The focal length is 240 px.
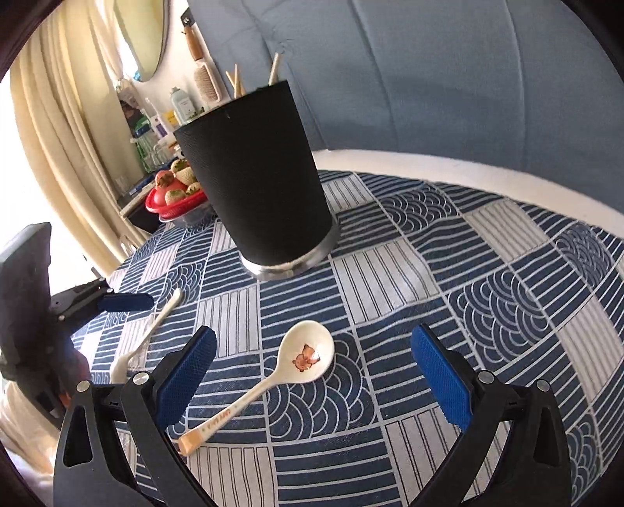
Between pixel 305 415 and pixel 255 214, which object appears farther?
pixel 255 214

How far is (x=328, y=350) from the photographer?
14.7 cm

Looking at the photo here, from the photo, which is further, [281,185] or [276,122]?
[281,185]

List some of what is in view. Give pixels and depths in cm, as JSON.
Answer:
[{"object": "bear-print spoon", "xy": [300, 358], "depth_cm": 16.1}]

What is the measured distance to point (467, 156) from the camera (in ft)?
0.869

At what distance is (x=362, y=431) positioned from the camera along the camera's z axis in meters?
0.116

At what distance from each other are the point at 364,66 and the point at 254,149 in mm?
251

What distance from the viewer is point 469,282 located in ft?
0.531

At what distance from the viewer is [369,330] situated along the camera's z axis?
164mm

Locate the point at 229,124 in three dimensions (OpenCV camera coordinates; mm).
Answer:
(-55, -90, 136)

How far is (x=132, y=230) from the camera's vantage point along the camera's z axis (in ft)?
2.670

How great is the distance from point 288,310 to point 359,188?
0.616 ft

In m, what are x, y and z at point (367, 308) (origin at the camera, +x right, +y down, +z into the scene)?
(0.043, 0.038, 0.178)

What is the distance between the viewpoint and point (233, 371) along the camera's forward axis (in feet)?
0.555

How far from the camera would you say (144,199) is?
0.430 meters

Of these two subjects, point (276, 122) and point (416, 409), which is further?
point (276, 122)

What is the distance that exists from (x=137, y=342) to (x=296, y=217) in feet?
0.759

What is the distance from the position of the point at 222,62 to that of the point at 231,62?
0.033 meters
